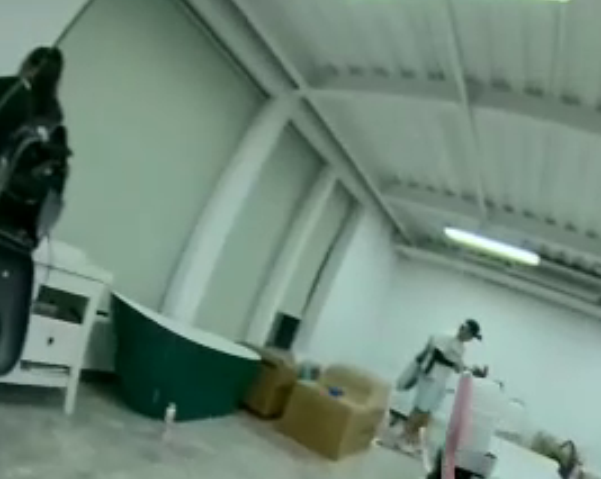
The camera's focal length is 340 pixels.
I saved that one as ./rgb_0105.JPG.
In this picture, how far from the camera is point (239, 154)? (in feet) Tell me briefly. About 10.4 feet.
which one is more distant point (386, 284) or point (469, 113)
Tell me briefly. It's point (386, 284).
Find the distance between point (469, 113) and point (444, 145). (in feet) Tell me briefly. Around 3.0 feet.
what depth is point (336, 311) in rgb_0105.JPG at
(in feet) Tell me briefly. It's 14.8 feet away.
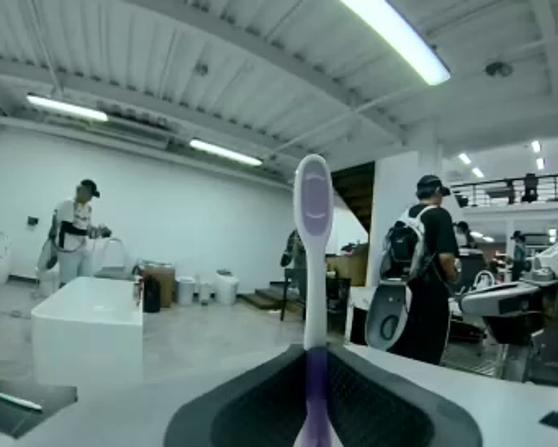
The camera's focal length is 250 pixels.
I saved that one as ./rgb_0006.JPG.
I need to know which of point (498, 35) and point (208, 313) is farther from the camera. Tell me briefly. Point (208, 313) is farther.
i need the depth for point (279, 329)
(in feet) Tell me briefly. 11.1 feet.
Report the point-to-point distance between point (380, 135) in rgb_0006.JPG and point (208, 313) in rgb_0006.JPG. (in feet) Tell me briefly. roughly 12.3 feet
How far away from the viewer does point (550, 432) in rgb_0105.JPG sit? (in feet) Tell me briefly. It's 10.4 feet away.
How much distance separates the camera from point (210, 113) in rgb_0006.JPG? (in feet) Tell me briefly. It's roughly 11.1 feet from the lens.
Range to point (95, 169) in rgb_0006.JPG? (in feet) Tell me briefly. 12.8 feet from the camera.
